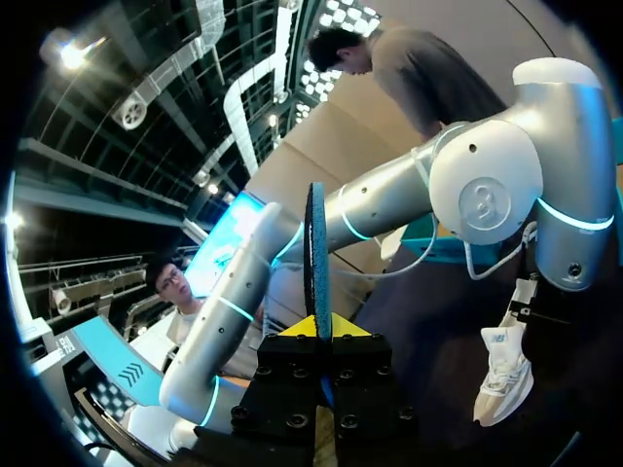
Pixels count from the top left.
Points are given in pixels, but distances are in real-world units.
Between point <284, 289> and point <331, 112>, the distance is 2.03 meters.
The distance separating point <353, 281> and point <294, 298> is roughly 0.66 meters.
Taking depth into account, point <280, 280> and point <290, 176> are 1.06 meters apart.
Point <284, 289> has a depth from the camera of 2.04 meters.
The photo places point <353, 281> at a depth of 2.19 meters.
